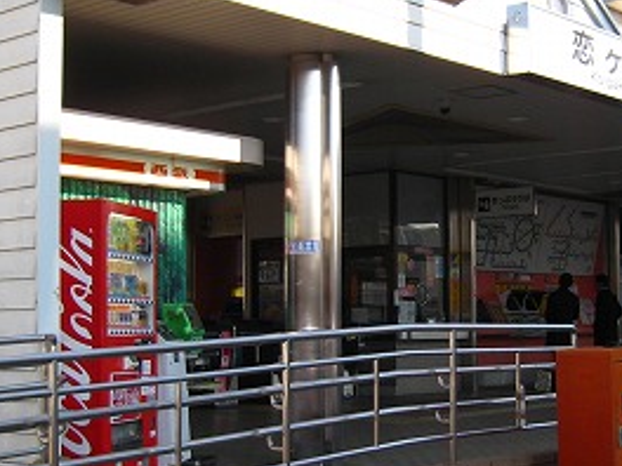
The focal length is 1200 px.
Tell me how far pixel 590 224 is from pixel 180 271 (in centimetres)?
1290

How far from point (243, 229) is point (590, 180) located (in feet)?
18.4

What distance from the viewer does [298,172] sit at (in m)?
9.61

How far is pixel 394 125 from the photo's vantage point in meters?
13.7

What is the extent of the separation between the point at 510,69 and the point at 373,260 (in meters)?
6.48

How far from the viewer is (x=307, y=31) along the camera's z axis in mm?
9131

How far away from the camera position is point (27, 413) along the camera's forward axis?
25.9ft

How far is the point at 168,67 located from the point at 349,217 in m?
6.48

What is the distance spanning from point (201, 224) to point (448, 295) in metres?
3.84

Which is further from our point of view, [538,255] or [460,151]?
[538,255]

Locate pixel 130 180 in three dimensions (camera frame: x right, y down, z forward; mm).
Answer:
(-1300, -384, 8895)

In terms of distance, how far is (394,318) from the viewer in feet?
54.0

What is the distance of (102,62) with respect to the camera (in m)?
10.8

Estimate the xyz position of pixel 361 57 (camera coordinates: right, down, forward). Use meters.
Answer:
(0.43, -1.49, 10.16)

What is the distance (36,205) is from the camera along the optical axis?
299 inches

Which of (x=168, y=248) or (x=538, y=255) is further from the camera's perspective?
(x=538, y=255)

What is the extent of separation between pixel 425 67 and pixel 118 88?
10.8 ft

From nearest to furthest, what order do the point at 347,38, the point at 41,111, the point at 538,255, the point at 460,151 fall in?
the point at 41,111 → the point at 347,38 → the point at 460,151 → the point at 538,255

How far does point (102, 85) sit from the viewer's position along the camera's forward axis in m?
12.0

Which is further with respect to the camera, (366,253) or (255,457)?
(366,253)

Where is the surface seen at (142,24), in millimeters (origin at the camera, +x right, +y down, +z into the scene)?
(-1251, -1563, 9178)

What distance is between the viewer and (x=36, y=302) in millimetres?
7564

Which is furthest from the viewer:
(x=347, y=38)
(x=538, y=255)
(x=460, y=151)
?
(x=538, y=255)
